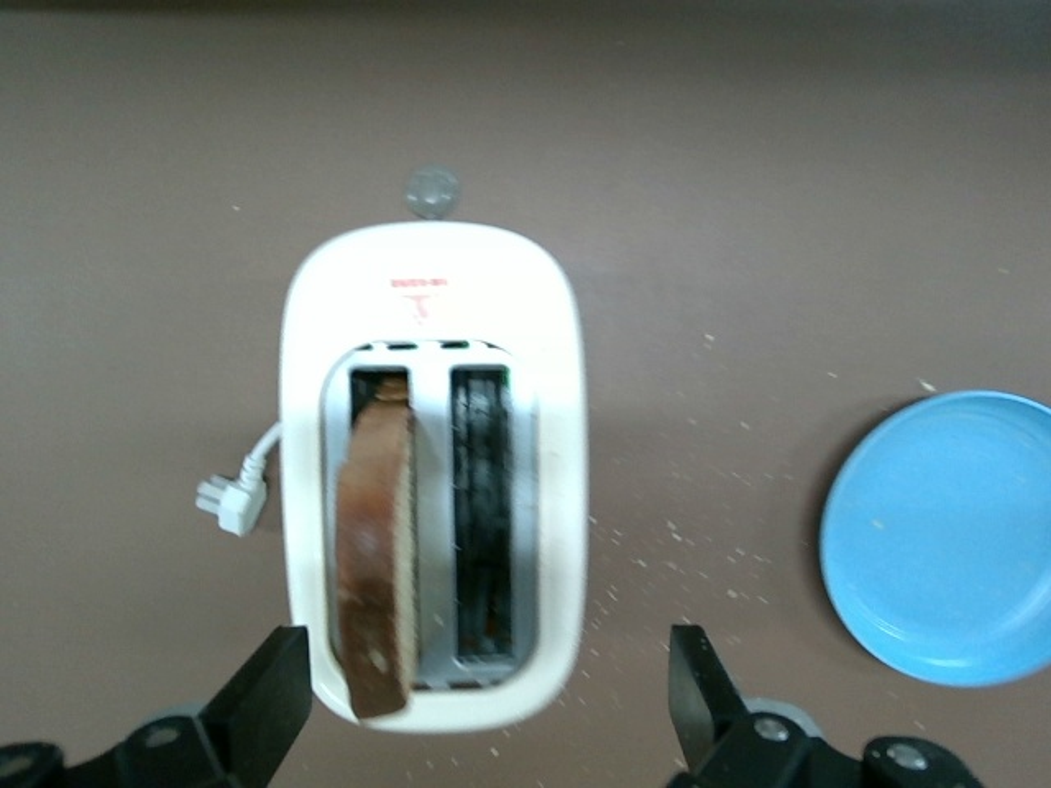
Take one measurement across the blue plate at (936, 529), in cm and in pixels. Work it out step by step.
True span ≈ 19.5 cm
Edges: (936, 396), (936, 682)
Apparent span = 682 - 396 = 286 px
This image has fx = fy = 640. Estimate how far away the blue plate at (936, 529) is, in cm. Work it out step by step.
Depth = focal length · true span / apparent span = 640 · 19.5 / 286 = 43.6 cm
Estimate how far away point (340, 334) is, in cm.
25.8
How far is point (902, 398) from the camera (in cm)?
43.2
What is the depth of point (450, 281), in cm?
25.7
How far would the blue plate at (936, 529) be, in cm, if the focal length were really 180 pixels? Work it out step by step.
Depth = focal length · true span / apparent span = 180 · 19.5 / 286 = 12.3 cm
